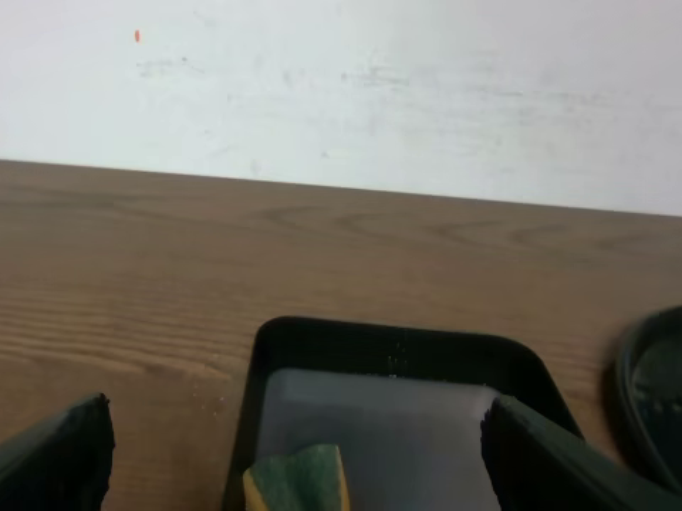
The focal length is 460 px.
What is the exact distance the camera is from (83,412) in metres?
0.080

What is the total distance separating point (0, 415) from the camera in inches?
10.08

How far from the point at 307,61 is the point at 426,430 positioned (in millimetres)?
409

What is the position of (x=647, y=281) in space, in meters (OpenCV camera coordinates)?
(0.312, 0.027, 0.500)

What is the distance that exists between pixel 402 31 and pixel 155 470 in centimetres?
48.4

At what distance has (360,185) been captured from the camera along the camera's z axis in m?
0.603

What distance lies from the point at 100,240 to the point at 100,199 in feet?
0.307

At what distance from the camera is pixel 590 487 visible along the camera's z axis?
0.066m

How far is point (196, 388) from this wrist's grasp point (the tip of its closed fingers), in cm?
22.6

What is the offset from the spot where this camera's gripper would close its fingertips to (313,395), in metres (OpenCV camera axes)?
(-0.009, 0.058, 0.209)

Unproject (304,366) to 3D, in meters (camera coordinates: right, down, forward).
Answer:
(-0.026, 0.078, 0.321)

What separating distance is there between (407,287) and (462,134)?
0.248 meters

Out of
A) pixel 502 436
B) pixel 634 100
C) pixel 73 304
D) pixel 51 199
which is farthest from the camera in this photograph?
pixel 634 100

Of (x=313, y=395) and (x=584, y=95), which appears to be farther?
(x=584, y=95)

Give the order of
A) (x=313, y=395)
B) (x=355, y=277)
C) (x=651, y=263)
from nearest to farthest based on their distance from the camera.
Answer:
(x=313, y=395) → (x=355, y=277) → (x=651, y=263)

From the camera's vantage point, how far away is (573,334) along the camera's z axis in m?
0.406

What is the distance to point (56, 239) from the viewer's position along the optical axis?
42.3 cm

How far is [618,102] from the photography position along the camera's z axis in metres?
0.582

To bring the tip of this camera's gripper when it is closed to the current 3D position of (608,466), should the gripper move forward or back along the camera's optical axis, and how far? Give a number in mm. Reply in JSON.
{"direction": "back", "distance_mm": 26}

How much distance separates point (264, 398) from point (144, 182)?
373 mm

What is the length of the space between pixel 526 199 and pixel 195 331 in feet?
1.578

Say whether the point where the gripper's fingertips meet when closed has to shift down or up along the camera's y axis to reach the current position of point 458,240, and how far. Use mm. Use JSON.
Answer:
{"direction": "up", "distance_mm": 50}

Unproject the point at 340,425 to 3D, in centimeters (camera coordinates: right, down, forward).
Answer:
(-0.1, 10.6, 28.8)

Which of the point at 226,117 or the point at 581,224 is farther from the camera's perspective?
the point at 581,224

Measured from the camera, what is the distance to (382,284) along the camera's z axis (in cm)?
43.2

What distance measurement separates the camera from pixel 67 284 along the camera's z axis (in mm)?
368
